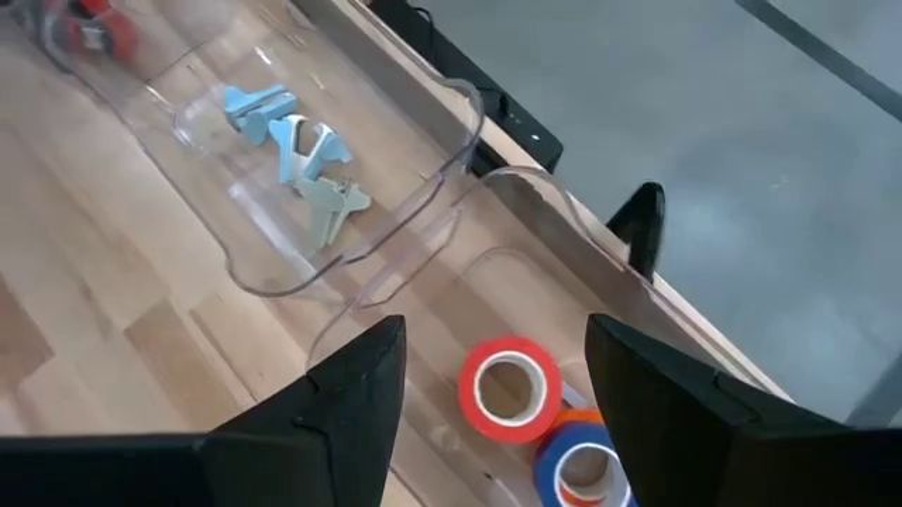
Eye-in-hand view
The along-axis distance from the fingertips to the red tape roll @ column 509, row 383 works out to 7 inches.
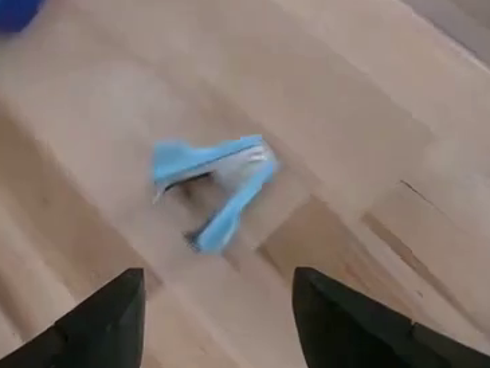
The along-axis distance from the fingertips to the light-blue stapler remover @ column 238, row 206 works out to 3 inches.
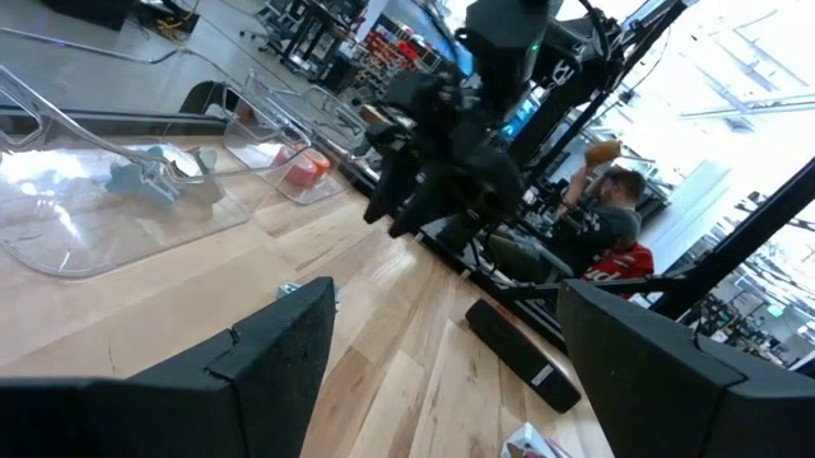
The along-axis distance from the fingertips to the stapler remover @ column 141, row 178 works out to 10 inches.
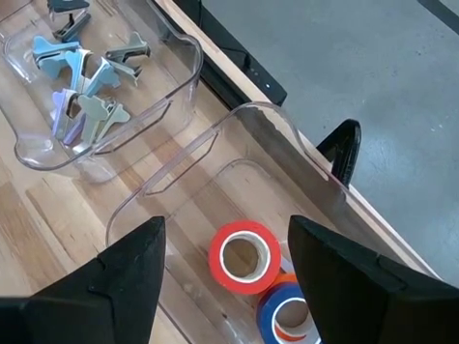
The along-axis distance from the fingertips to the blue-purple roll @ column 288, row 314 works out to 5 inches.
